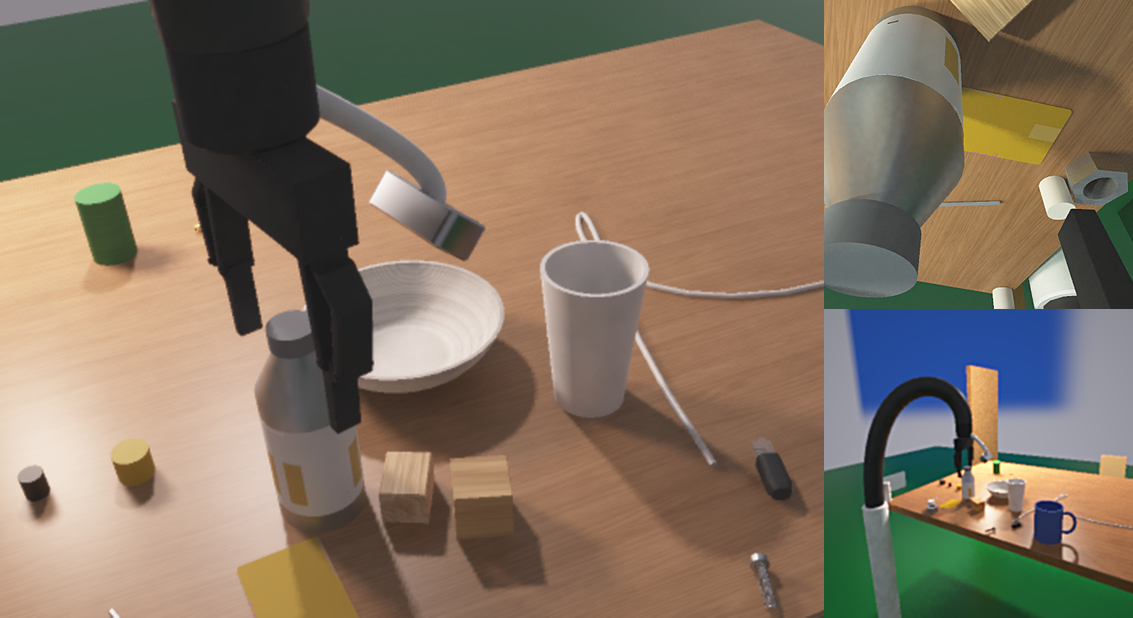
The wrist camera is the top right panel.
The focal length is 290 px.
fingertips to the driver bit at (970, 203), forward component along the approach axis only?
Around 11.5 centimetres forward.

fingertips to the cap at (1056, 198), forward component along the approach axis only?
Around 9.4 centimetres forward.

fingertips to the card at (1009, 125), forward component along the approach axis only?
Around 11.6 centimetres forward.

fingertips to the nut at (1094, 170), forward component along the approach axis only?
Around 9.8 centimetres forward.

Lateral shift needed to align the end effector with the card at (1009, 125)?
About 5.8 centimetres right, I think.

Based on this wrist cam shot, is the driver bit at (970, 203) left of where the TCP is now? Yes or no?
no

